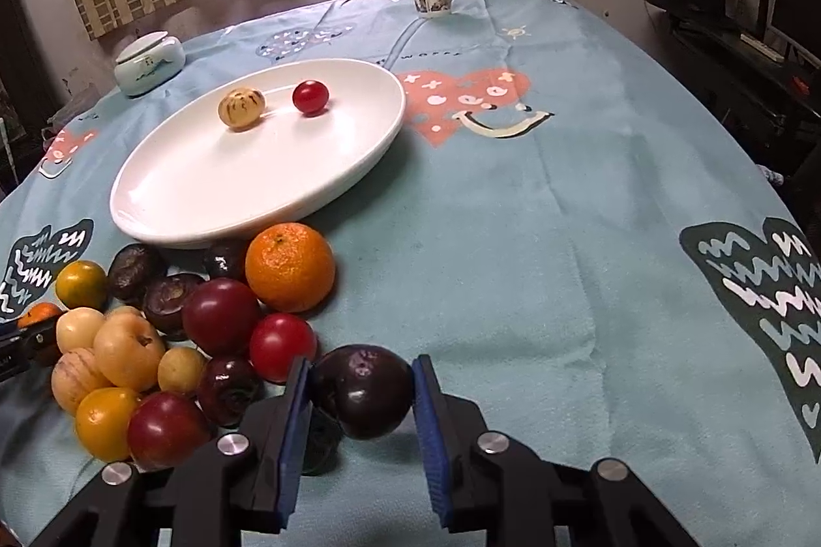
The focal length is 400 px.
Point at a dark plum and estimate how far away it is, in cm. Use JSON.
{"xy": [363, 390], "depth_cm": 10.8}
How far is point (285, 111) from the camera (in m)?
0.362
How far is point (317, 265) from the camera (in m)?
0.194
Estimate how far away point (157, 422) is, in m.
0.144
